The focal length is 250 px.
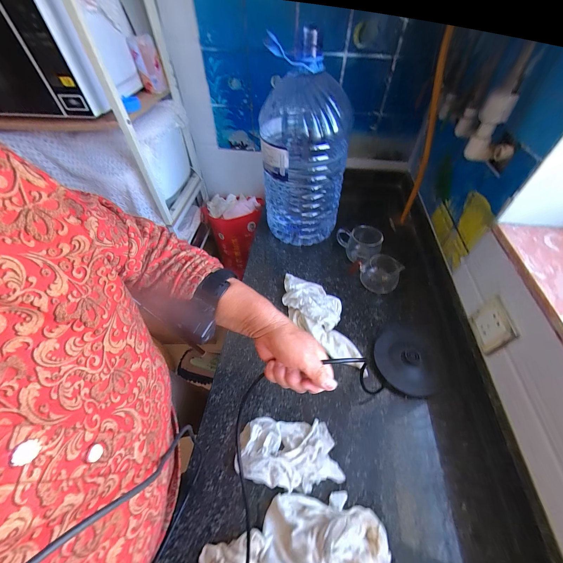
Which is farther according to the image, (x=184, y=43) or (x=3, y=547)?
(x=184, y=43)

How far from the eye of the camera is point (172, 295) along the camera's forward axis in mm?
332

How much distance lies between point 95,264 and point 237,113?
2.714ft

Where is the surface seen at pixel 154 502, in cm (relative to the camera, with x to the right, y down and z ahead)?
(-11.5, 20.0, 22.6)

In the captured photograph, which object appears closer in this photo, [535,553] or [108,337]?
[108,337]

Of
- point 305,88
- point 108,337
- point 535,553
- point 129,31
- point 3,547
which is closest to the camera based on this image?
point 3,547

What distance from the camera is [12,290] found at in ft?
0.503

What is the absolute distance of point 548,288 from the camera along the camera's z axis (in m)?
0.389

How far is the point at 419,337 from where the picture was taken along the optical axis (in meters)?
0.566

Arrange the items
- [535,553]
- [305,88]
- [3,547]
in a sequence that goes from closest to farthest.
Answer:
1. [3,547]
2. [535,553]
3. [305,88]

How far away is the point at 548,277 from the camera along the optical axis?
0.405m

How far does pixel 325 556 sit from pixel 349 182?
40.26 inches

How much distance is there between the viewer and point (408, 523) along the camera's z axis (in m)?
0.387

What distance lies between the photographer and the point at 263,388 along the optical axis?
0.516m

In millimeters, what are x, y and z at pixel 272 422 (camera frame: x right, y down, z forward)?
(-16, 262, 463)

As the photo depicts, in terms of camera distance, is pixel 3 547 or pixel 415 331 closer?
pixel 3 547

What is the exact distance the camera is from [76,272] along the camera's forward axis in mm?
198

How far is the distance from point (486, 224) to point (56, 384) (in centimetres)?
71.4

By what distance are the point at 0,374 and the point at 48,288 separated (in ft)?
0.187

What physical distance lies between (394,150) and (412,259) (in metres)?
0.436

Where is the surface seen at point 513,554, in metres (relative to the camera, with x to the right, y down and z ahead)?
(0.329, 0.388, 0.354)

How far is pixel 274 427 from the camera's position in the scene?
448mm

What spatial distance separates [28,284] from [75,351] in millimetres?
60
